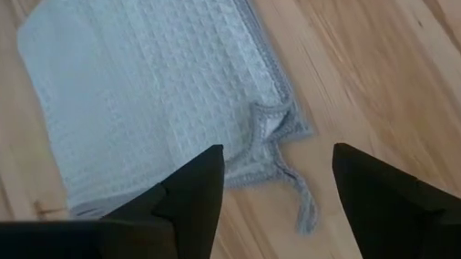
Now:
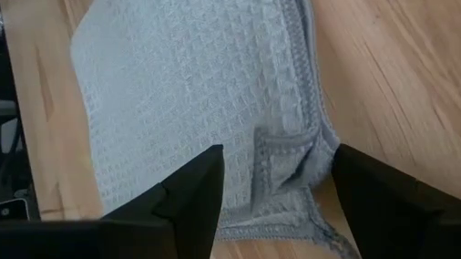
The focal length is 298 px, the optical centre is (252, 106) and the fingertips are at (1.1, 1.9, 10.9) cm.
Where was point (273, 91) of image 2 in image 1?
[245, 77]
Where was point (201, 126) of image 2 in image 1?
[170, 107]
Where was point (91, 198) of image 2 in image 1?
[51, 184]
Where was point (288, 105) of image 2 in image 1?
[263, 86]
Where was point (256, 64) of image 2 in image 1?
[221, 57]
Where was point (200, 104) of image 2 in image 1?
[168, 90]
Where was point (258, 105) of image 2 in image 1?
[223, 88]
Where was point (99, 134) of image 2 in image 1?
[59, 123]
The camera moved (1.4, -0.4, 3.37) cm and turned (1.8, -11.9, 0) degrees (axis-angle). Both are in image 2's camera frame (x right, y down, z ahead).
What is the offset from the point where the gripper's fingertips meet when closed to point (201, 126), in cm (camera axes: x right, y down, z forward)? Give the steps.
Same point in image 1: (170, 107)
Lens distortion: small
Without the rotation = (170, 107) rotated by (-1.8, 11.9, 0) degrees = (234, 116)
Parallax in x = 234 - 201 = 33 px
Pixels from centre = 234 - 252 = -18 px
Depth = (focal length · move right - pixels from centre · move ahead) / parallax = (298 · 1.4 - (-18) · 3.37) / 33 = (417.2 - (-60.66)) / 33 = 477.86 / 33 = 14.5 cm
Right of the camera = (x - centre x) · depth / focal length = (201 - 252) · 14.5 / 298 = -2.5 cm
Down from the camera = (y - centre y) · depth / focal length = (126 - 106) · 14.5 / 298 = 1.0 cm
Offset = (right, down, depth) - fingertips = (-2.5, 1.0, 14.5) - (1.1, 1.9, 10.9) = (-3.6, -0.9, 3.6) cm
Between the fingers? no
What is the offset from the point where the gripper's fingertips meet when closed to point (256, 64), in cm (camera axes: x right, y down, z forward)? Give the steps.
Same point in image 1: (221, 57)
Lens distortion: small
Without the rotation = (221, 57) rotated by (-1.8, 11.9, 0) degrees = (283, 67)
Parallax in x = 283 - 256 = 27 px
Pixels from centre = 283 - 252 = 31 px
Depth = (focal length · move right - pixels from centre · move ahead) / parallax = (298 · 1.4 - 31 · 3.37) / 27 = (417.2 - 104.47) / 27 = 312.73 / 27 = 11.6 cm
Right of the camera = (x - centre x) · depth / focal length = (256 - 252) · 11.6 / 298 = 0.2 cm
Down from the camera = (y - centre y) · depth / focal length = (64 - 106) · 11.6 / 298 = -1.6 cm
Offset = (right, down, depth) - fingertips = (0.2, -1.6, 11.6) - (1.1, 1.9, 10.9) = (-0.9, -3.5, 0.7) cm
Between the fingers? no
